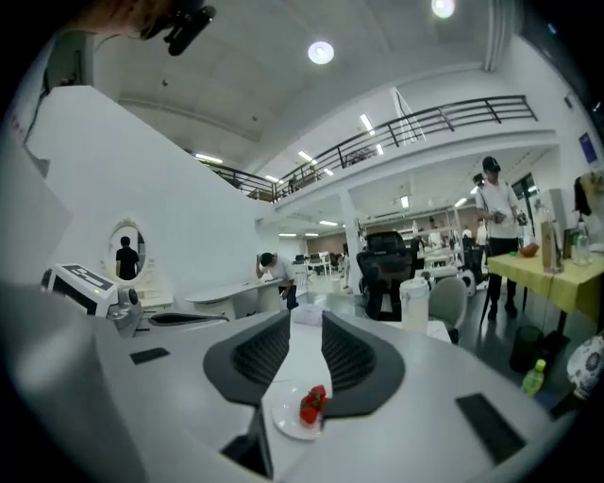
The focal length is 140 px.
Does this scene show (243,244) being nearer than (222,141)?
Yes

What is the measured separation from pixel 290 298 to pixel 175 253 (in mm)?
1595

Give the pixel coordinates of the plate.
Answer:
[289,415]

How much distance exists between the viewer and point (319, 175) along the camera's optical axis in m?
3.864

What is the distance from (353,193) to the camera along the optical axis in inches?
129.54

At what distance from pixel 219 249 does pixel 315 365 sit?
73.46 inches

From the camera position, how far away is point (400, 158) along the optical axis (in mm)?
2246

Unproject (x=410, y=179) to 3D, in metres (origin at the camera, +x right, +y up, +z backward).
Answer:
(2.398, 1.420, -2.662)

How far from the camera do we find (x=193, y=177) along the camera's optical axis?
1.553 m

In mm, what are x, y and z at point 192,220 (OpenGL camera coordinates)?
(-1406, 270, -1495)

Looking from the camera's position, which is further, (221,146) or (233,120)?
(221,146)

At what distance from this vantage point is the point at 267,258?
5.958ft

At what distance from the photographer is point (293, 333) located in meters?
0.522

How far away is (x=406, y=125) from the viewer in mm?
2300

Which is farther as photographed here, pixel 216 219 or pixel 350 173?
pixel 350 173

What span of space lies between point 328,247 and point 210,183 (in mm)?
6620

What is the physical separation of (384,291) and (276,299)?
1329mm

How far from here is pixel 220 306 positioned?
3.861ft
